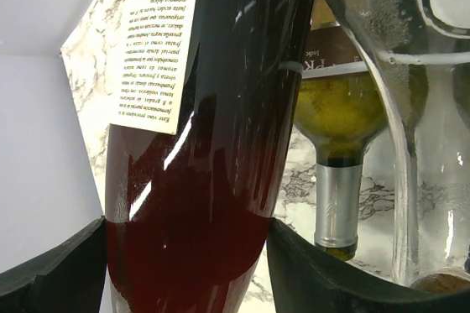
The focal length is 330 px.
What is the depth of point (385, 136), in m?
0.238
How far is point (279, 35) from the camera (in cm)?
10.2
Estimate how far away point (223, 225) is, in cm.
11.4
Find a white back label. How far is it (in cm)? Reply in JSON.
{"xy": [155, 57], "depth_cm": 10.3}
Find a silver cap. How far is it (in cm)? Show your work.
Position in the image: (337, 200)
Endpoints: (336, 247), (339, 168)
Size in pixels = sqrt((339 - 336)^2 + (247 - 168)^2) = 79 px
Real size: about 5.4 cm
Depth = focal length * real size / size in pixels = 330 * 5.4 / 79 = 22.6 cm
